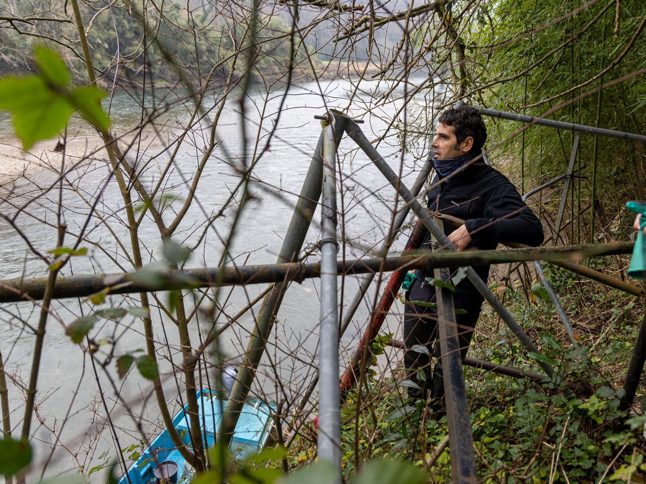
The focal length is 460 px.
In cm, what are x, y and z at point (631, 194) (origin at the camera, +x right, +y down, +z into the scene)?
(307, -48, 446)

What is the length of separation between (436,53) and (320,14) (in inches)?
47.7

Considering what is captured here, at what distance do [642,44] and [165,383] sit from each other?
539 centimetres

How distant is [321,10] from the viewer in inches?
158

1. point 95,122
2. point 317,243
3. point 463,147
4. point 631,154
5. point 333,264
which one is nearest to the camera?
point 95,122

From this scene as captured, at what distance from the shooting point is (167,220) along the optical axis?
31.5 feet

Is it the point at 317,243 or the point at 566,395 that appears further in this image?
the point at 566,395

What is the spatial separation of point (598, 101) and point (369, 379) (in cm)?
275

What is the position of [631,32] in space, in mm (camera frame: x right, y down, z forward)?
(2373, -1612, 3438)

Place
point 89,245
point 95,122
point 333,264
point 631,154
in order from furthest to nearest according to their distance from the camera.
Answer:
point 89,245 > point 631,154 > point 333,264 > point 95,122

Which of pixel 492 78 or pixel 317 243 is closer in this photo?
pixel 317 243

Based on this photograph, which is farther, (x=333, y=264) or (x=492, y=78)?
(x=492, y=78)

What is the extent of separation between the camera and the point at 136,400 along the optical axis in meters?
1.07

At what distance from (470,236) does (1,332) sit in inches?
311

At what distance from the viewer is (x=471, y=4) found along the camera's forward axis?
3.33m

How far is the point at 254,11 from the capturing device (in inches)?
21.0

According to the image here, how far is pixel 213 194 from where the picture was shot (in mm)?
11477

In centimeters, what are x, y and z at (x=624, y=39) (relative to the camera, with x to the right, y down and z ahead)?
(233, -157, 346)

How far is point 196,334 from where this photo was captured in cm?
734

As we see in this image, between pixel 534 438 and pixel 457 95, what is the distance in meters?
3.15

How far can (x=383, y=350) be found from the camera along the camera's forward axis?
8.03ft

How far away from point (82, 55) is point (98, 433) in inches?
101

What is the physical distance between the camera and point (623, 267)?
391cm
